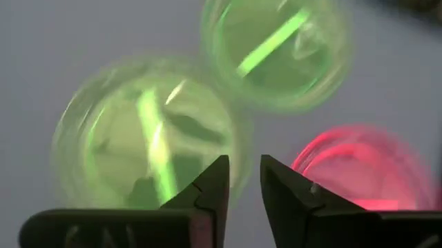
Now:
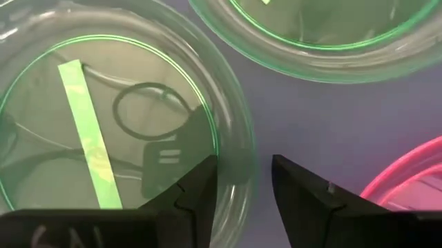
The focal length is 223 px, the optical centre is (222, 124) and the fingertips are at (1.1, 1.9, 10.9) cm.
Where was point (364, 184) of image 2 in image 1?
[294, 160]
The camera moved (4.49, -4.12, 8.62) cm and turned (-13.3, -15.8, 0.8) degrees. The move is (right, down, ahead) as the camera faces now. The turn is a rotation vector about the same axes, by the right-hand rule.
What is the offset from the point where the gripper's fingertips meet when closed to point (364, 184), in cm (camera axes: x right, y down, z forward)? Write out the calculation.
Same point in image 1: (294, 160)
Lens distortion: small
Corrected for the turn = (294, 160) rotated by (13.3, 15.8, -0.8) degrees = (370, 107)
Shift in y = 107 - 184 = -77 px
Pixels from centre = 107 - 124 = -17 px
Depth = (focal length * move down - pixels from centre * move ahead) / shift = (223 * (-4.12) - (-17) * 8.62) / (-77) = (-918.76 - (-146.54)) / (-77) = -772.22 / (-77) = 10.0 cm
Right of the camera = (x - centre x) * depth / focal length = (364 - 222) * 10.0 / 223 = 6.4 cm
Down from the camera = (y - centre y) * depth / focal length = (184 - 124) * 10.0 / 223 = 2.7 cm
From the fingertips = (right, down, depth) - fingertips = (6.4, 2.7, 10.0) - (1.1, 1.9, 10.9) = (5.3, 0.8, -0.9) cm
Between the fingers? no
